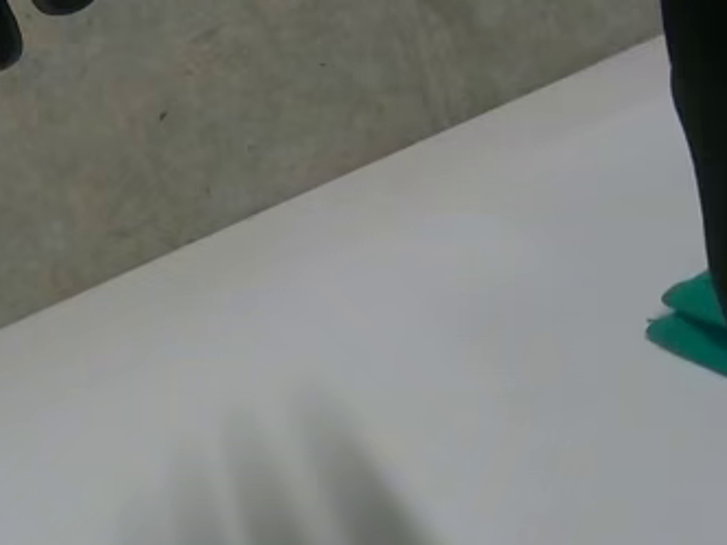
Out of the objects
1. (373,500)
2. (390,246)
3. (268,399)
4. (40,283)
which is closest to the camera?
(373,500)

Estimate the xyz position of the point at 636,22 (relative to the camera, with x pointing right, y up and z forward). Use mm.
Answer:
(232, 213, 740)

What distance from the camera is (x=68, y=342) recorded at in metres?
0.55

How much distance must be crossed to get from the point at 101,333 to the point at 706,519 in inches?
16.44

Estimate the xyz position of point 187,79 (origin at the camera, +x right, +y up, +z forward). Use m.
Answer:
(-0.136, 0.148, 0.652)

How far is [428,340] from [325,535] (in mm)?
117

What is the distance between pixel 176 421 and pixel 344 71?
15.16 inches

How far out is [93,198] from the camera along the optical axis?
65.5 centimetres

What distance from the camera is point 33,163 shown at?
637mm

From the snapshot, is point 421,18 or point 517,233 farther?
point 421,18

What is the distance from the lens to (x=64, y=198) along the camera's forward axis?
0.65 m

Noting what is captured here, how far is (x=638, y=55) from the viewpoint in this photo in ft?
2.31

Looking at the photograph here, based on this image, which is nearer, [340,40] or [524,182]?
[524,182]

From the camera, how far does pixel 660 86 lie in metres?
0.59

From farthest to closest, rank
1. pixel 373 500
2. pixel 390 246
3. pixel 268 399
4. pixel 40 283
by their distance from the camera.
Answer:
pixel 40 283 → pixel 390 246 → pixel 268 399 → pixel 373 500

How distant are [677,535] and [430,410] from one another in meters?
0.11

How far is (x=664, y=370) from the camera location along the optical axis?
278 millimetres

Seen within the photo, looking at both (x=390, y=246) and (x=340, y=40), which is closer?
(x=390, y=246)

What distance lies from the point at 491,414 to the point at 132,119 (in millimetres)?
450

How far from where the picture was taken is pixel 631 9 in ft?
2.42

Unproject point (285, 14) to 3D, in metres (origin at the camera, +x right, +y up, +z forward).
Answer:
(-0.060, 0.200, 0.659)

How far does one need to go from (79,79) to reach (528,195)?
1.160 feet

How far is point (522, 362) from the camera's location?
316 mm
